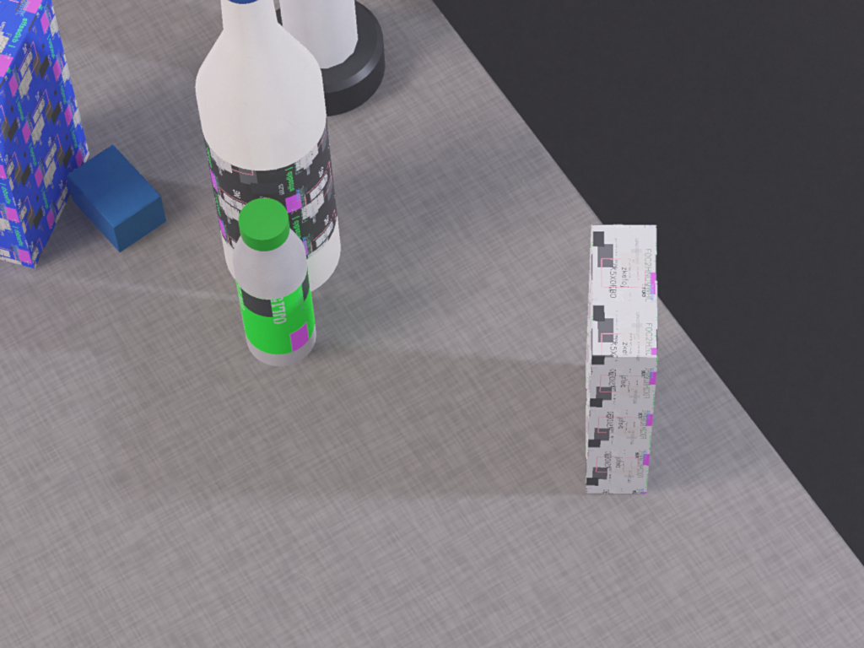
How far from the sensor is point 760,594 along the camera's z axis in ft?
5.42

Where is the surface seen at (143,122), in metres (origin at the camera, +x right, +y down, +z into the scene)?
(-0.195, -0.136, 1.843)

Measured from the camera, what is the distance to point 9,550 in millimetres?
1681

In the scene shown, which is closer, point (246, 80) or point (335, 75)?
point (246, 80)

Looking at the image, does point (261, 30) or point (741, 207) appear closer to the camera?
point (261, 30)

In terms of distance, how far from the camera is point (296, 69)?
1599mm

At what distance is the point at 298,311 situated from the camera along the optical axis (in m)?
1.70

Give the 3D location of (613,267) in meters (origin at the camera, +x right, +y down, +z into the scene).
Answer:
(0.105, -0.032, 1.571)

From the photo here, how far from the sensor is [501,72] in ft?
9.15

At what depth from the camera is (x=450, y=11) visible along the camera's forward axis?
2.83 m

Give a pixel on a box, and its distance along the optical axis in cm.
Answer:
(620, 358), 154.3 cm

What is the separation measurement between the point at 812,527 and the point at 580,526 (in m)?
0.14

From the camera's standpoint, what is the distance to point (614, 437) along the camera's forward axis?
162.5 cm

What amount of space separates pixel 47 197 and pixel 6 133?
0.11 meters

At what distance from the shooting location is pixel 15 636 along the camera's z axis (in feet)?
5.42

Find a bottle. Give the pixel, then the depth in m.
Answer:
(273, 285), 1.658 m

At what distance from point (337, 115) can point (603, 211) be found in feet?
2.92

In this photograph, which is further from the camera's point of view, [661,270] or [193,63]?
[661,270]

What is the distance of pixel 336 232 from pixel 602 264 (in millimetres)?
245
